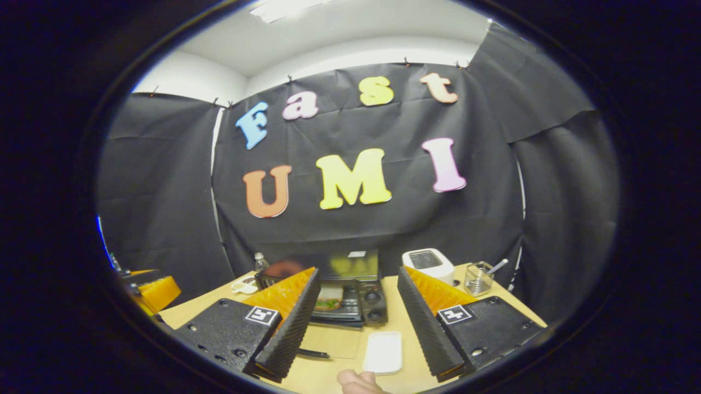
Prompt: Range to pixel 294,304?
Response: About 3.3 inches.

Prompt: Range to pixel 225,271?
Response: About 30.3 inches.

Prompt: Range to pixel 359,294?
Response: About 14.0 inches.

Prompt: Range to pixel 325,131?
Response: About 35.0 inches.

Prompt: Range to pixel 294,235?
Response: About 33.4 inches.

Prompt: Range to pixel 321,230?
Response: About 33.6 inches.

